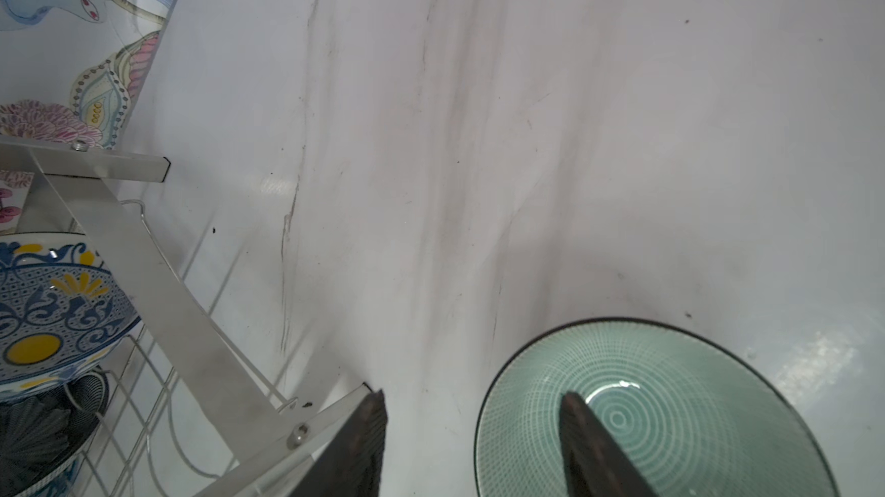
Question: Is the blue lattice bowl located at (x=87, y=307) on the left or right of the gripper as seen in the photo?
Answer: left

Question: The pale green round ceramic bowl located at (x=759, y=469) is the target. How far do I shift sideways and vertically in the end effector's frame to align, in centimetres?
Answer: right: 10.4 and down: 4.1

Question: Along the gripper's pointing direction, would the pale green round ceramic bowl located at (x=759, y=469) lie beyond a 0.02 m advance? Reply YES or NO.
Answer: NO.

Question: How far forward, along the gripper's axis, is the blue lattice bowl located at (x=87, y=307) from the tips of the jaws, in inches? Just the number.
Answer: 4.1

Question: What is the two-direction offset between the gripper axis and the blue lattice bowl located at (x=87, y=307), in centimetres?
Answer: left: 23.4 and down: 5.4

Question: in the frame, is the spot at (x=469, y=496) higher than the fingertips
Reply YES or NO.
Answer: NO.

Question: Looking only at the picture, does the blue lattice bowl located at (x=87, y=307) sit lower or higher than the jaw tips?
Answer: Higher.

